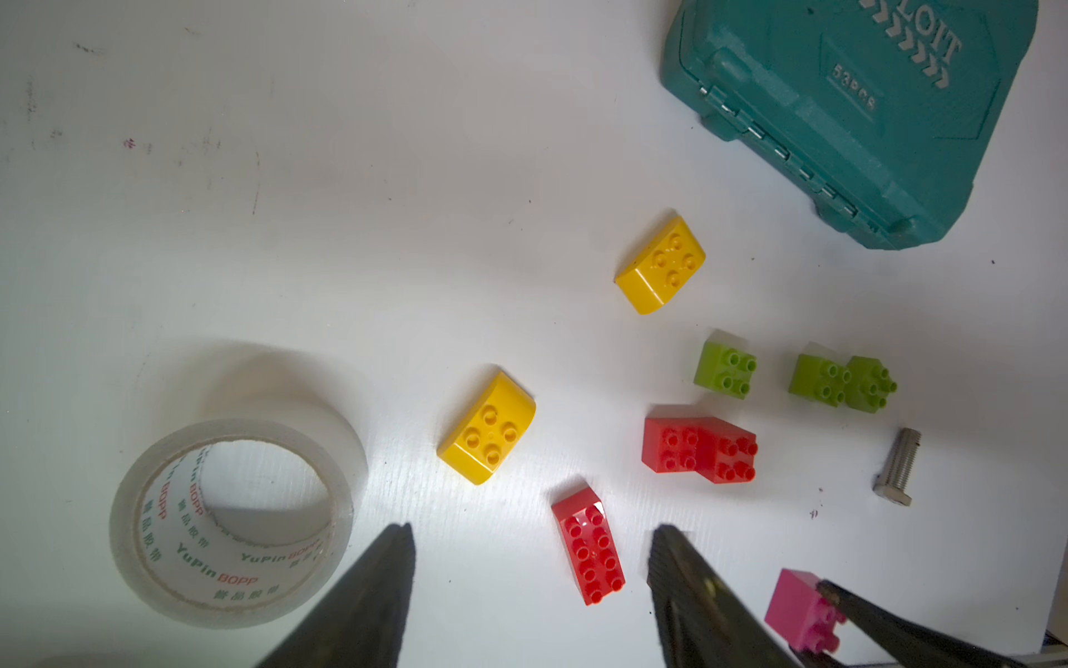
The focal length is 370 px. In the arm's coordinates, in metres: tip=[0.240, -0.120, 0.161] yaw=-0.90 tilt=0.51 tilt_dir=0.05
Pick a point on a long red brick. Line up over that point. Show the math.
Long red brick: pixel (589, 552)
Going straight down, the gripper lands at: (461, 404)
Error right in the image ≈ 0.080 m
Error up in the image ≈ -0.094 m
Image right, in the arm's axes = (cos(yaw), sin(yaw)) = (cos(-0.90), sin(-0.90)) = (0.622, -0.783)
Image up, in the arm's axes = (-sin(yaw), cos(yaw)) = (0.783, 0.622)
Move = error right * image right + error up * image up = 0.080 * (0.622, -0.783) + (-0.094) * (0.783, 0.622) = (-0.024, -0.121) m
Target = tip + move = (0.240, -0.120) + (-0.024, -0.121) = (0.216, -0.241) m
Distance to move = sqrt((-0.024)^2 + (-0.121)^2) = 0.123 m
Lined up to begin with (within 0.02 m)? 0.123 >= 0.02, so no
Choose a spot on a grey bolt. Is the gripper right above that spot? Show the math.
Grey bolt: pixel (897, 465)
Going straight down, the gripper lands at: (461, 404)
Error right in the image ≈ 0.386 m
Error up in the image ≈ -0.077 m
Image right, in the arm's axes = (cos(yaw), sin(yaw)) = (cos(-0.90), sin(-0.90)) = (0.622, -0.783)
Image up, in the arm's axes = (-sin(yaw), cos(yaw)) = (0.783, 0.622)
Move = error right * image right + error up * image up = 0.386 * (0.622, -0.783) + (-0.077) * (0.783, 0.622) = (0.180, -0.350) m
Target = tip + move = (0.240, -0.120) + (0.180, -0.350) = (0.420, -0.470) m
Distance to move = sqrt(0.180^2 + (-0.350)^2) = 0.394 m
Lined up (within 0.02 m)? 0.394 >= 0.02, so no
